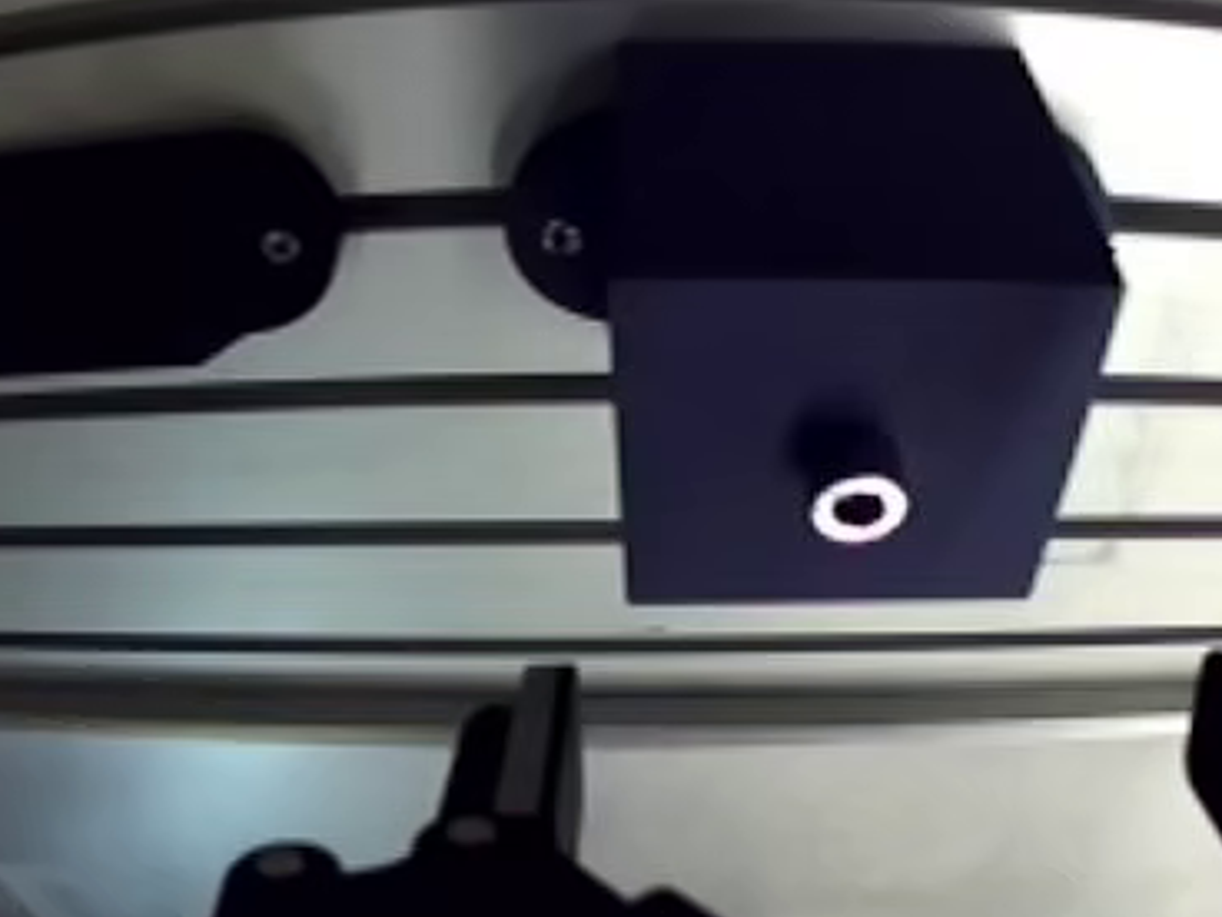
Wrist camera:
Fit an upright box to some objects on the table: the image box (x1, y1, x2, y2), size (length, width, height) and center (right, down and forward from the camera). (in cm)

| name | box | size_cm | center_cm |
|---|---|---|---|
| dark blue box | [608, 43, 1122, 605] | [7.3, 7.2, 7.1] | [3.8, -2.7, 22.0] |

